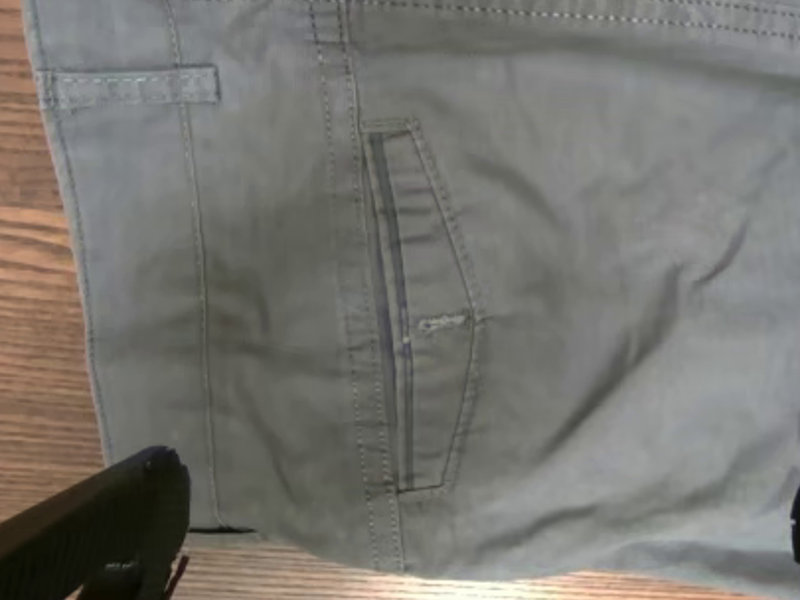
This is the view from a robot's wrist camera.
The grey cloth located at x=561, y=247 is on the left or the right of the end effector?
right
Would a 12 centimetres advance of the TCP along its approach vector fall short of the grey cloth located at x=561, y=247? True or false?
true
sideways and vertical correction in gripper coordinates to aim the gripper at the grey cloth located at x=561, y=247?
2.5 centimetres to the right; 3.4 centimetres down
